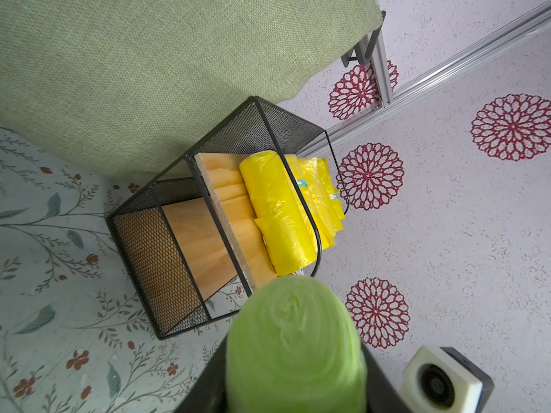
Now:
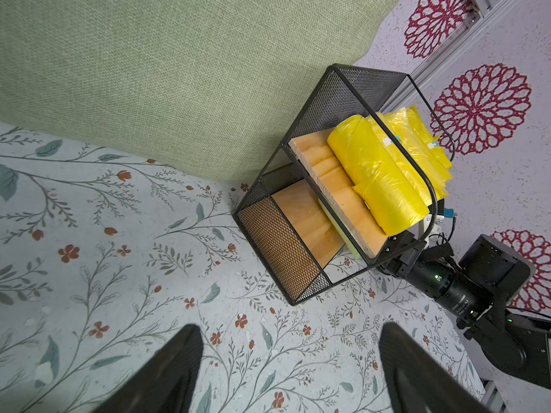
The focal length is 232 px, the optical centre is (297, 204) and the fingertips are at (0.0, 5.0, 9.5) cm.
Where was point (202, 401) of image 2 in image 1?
out of view
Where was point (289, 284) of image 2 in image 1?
[162, 313]
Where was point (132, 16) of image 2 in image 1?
out of view
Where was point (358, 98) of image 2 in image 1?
[272, 137]
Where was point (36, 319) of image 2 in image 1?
out of view
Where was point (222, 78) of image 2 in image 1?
[124, 57]
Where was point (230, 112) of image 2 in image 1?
[128, 99]
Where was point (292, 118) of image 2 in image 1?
[206, 131]
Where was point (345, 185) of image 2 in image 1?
[247, 216]
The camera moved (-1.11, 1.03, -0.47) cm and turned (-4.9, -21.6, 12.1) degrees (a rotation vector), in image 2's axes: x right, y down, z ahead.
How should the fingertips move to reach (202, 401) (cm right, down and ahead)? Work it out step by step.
In image 1: out of view, so can't triangulate
Depth ≈ 23.6 cm
Right of the camera ≈ -9.5 cm
Down from the camera ≈ 18.8 cm
Offset = (right, down, depth) - fingertips = (-9.5, 18.8, 23.6) - (0.0, 5.0, 9.5) = (-9.5, 13.8, 14.1) cm
If I closed now, would that point be between the fingertips? no
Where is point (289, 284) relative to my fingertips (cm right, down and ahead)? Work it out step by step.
In image 1: (162, 313)
Lens distortion: small
Without the rotation = (162, 313) rotated by (4.9, 21.6, -12.1) degrees = (283, 293)
Shift in y = 293 - 284 = 9 px, too small to triangulate
Depth ≈ 33.7 cm
Right of the camera ≈ -1.0 cm
Down from the camera ≈ 10.8 cm
Offset = (right, down, depth) - fingertips = (-1.0, 10.8, 33.7) - (0.0, 5.0, 9.5) = (-1.0, 5.8, 24.2) cm
If I closed now, would that point be between the fingertips? no
